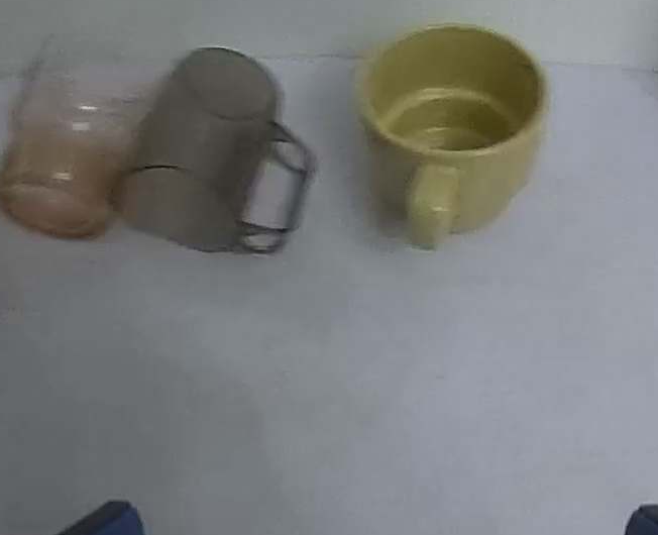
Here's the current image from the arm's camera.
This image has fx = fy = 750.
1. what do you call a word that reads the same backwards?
a palindrome
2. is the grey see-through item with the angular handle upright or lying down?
lying down
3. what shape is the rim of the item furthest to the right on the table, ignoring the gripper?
round
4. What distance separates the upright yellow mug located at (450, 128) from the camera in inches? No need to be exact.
16
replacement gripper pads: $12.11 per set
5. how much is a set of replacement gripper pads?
$12.11
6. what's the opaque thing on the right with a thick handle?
a yellow mug
